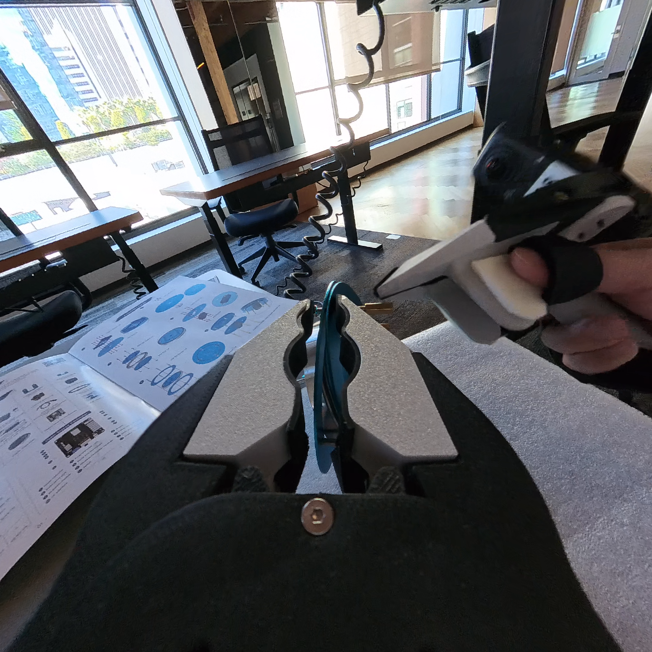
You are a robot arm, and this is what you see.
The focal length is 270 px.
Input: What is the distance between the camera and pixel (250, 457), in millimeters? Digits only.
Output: 65
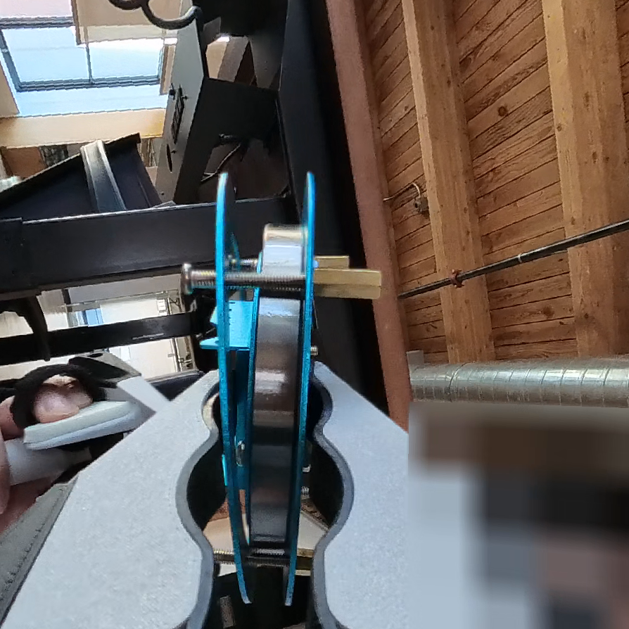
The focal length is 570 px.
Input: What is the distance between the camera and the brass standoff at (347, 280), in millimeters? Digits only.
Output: 129
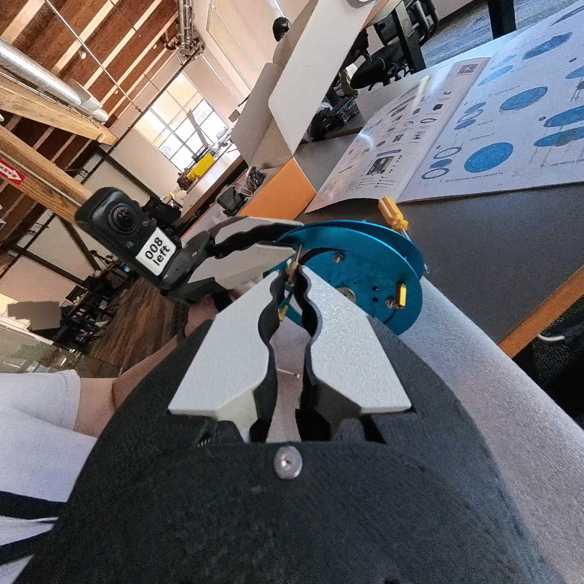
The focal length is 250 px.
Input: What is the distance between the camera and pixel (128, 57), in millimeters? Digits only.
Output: 4953
